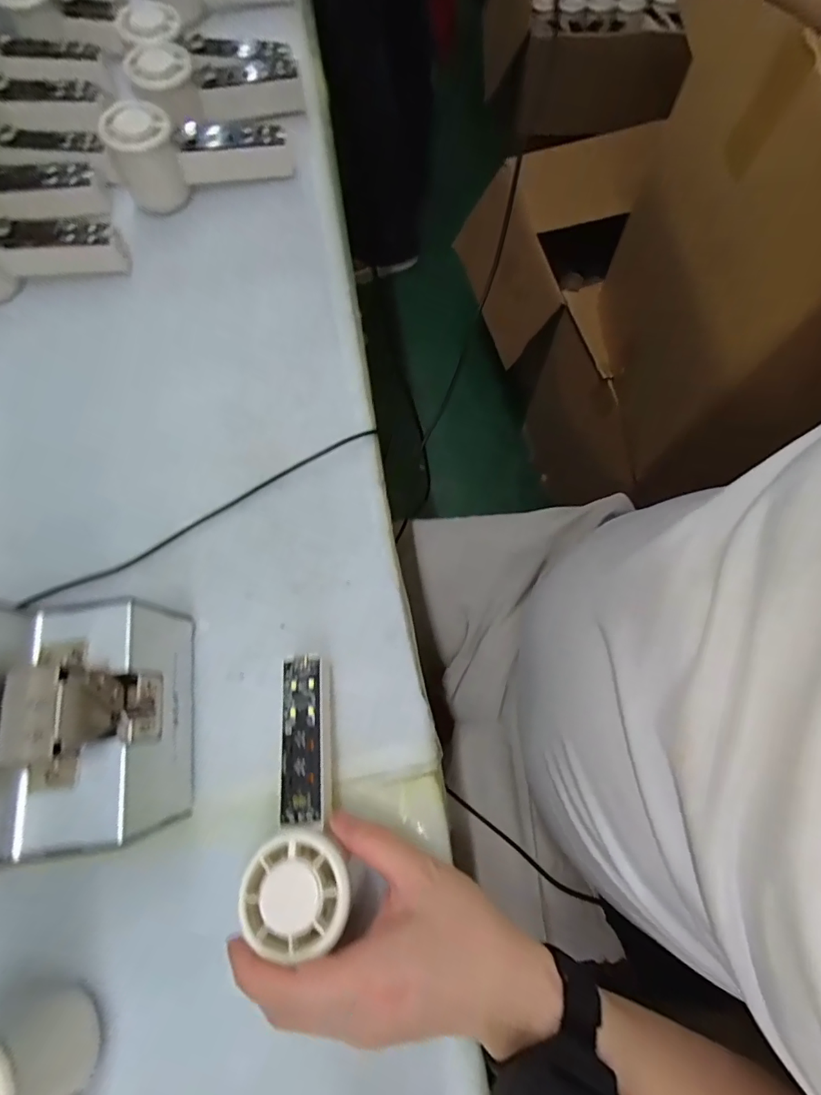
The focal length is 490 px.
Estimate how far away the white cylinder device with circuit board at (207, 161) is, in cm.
43.3
